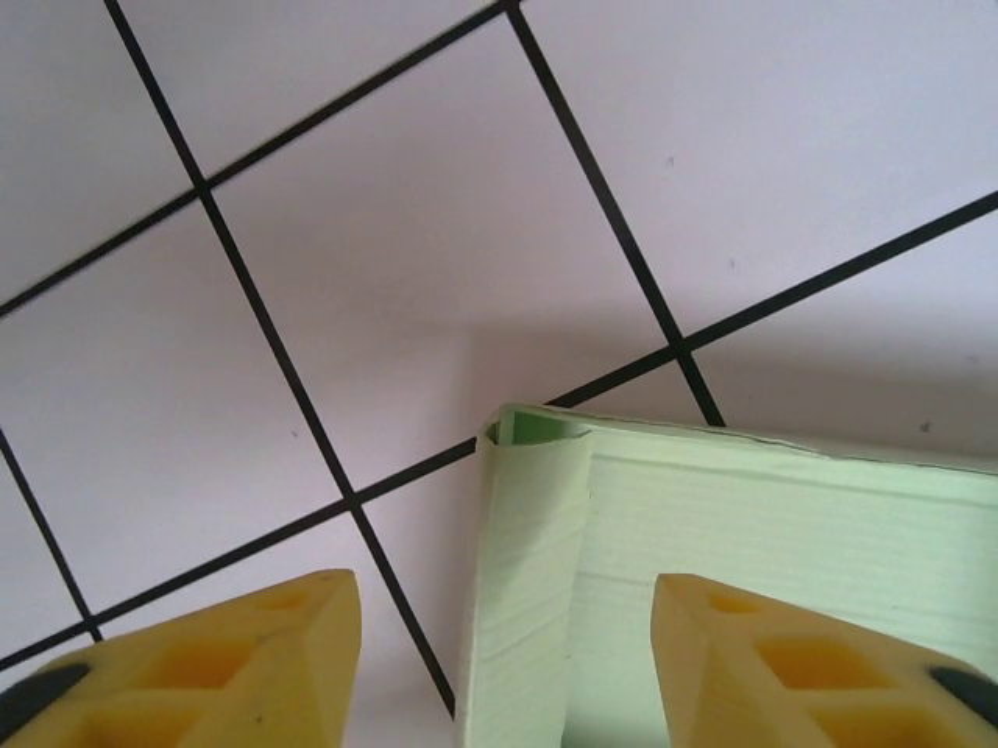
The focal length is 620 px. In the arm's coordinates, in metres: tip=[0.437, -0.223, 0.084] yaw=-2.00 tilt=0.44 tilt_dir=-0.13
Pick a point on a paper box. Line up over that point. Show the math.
Paper box: pixel (780, 530)
Where the gripper would land: (541, 493)
Gap right in the image ≈ 0.062 m
Gap up in the image ≈ -0.008 m
Image right, in the arm's axes = (cos(yaw), sin(yaw)) = (cos(-2.00), sin(-2.00)) = (-0.416, -0.909)
Image up, in the arm's axes = (-sin(yaw), cos(yaw)) = (0.909, -0.416)
Move = gap right · image right + gap up · image up = 0.062 · (-0.416, -0.909) + (-0.008) · (0.909, -0.416) = (-0.033, -0.053) m
Goal = tip + move = (0.437, -0.223) + (-0.033, -0.053) = (0.404, -0.276) m
Distance to move = √((-0.033)² + (-0.053)²) = 0.062 m
Already lined up (within 0.02 m)? 0.062 ≥ 0.02, so no
